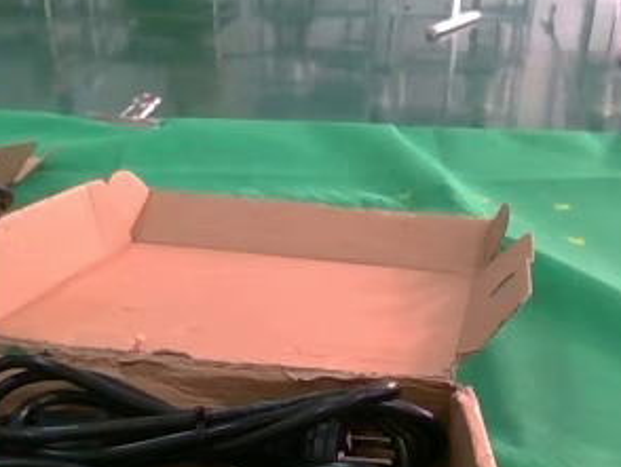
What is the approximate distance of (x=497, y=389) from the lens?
394 mm

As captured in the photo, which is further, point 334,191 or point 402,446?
point 334,191

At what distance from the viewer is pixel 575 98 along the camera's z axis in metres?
2.782

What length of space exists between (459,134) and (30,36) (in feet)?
10.644

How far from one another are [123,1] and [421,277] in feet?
12.668

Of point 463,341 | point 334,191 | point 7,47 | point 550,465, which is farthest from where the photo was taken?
point 7,47

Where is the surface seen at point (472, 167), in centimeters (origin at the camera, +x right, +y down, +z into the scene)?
(12.4, -4.9, 64.1)

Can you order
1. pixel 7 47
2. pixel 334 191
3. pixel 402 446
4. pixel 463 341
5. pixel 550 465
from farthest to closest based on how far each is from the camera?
pixel 7 47 > pixel 334 191 > pixel 463 341 > pixel 550 465 > pixel 402 446

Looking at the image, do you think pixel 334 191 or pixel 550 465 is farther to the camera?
pixel 334 191

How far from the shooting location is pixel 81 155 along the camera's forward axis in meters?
0.677

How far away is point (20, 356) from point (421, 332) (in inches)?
7.32

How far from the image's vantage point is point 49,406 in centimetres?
34.8

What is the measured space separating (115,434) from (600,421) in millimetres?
217

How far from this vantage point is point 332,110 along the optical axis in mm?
2757

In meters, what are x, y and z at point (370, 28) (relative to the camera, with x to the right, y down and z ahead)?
(0.249, -0.836, 3.517)

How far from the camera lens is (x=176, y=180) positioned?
62.9cm

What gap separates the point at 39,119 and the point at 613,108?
7.585ft

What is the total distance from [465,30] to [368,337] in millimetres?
3254

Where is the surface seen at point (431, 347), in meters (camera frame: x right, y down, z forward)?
(0.057, 0.054, 0.385)

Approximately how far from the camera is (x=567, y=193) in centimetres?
59.8

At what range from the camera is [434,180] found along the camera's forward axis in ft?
2.019

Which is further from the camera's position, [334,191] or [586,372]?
[334,191]

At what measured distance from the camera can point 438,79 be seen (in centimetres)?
298.7
